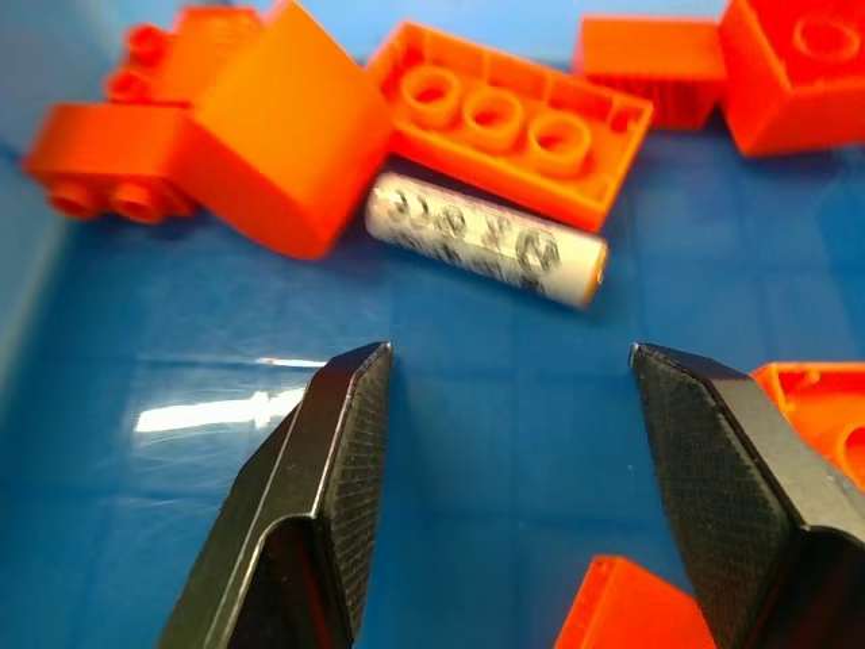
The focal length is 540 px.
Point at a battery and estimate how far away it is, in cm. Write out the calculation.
Pixel: (496, 242)
Endpoints: (367, 200), (601, 277)
Apparent size = sqrt((601 - 367)^2 + (277 - 200)^2) = 246 px
Real size ≈ 5.1 cm
Distance from the camera = focal length * real size / apparent size = 540 * 5.1 / 246 = 11.2 cm
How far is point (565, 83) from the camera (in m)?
0.115
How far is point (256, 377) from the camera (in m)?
0.107
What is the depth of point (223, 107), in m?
0.091
